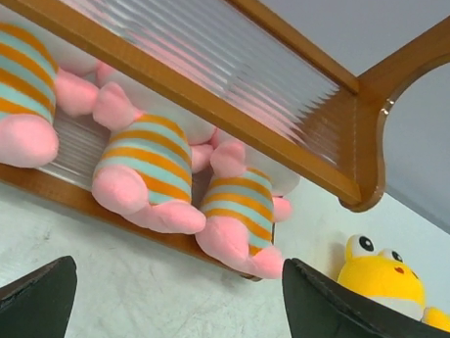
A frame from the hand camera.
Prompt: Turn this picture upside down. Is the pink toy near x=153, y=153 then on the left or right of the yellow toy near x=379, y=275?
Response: right

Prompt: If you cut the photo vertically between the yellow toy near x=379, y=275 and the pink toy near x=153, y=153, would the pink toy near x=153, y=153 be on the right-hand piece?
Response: no

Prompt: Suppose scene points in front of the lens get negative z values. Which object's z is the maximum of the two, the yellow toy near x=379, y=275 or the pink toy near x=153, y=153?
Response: the pink toy

